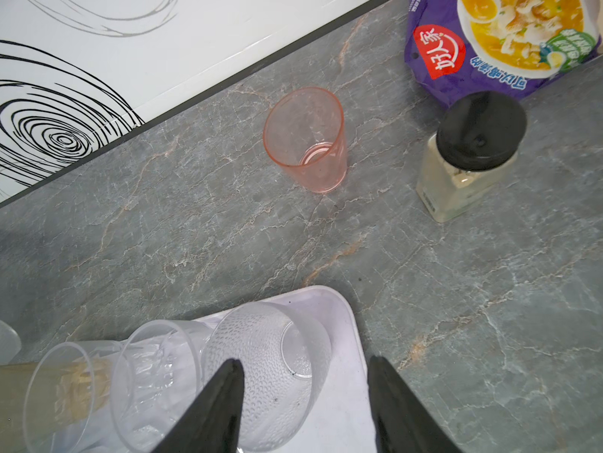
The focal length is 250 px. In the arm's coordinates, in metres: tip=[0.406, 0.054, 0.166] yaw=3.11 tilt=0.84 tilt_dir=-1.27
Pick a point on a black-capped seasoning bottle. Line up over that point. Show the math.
Black-capped seasoning bottle: pixel (467, 157)
Going straight down, the gripper lands at: (356, 336)
Gap right in the picture ≈ 0.082 m
Gap up in the picture ≈ 0.098 m
Picture right, in the arm's axes = (cos(yaw), sin(yaw)) = (cos(3.11), sin(3.11)) = (-1.000, 0.032)
Picture up, in the arm's axes = (-sin(yaw), cos(yaw)) = (-0.032, -1.000)
Move = gap right · picture right + gap up · picture up = 0.082 · (-1.000, 0.032) + 0.098 · (-0.032, -1.000) = (-0.085, -0.095) m
New position = tip + move = (0.406, 0.054) + (-0.085, -0.095) = (0.321, -0.041) m
Distance to move = √((-0.085)² + (-0.095)²) = 0.127 m
Lined up already (within 0.02 m)? 0.127 ≥ 0.02, so no
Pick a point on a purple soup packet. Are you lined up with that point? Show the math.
Purple soup packet: pixel (499, 42)
Going straight down, the gripper lands at: (356, 336)
Gap right in the picture ≈ 0.155 m
Gap up in the picture ≈ 0.253 m
Picture right, in the arm's axes = (cos(yaw), sin(yaw)) = (cos(3.11), sin(3.11)) = (-1.000, 0.032)
Picture up, in the arm's axes = (-sin(yaw), cos(yaw)) = (-0.032, -1.000)
Move = gap right · picture right + gap up · picture up = 0.155 · (-1.000, 0.032) + 0.253 · (-0.032, -1.000) = (-0.163, -0.248) m
New position = tip + move = (0.406, 0.054) + (-0.163, -0.248) = (0.243, -0.194) m
Distance to move = √((-0.163)² + (-0.248)²) = 0.297 m
Lined up (within 0.02 m)? 0.297 ≥ 0.02, so no
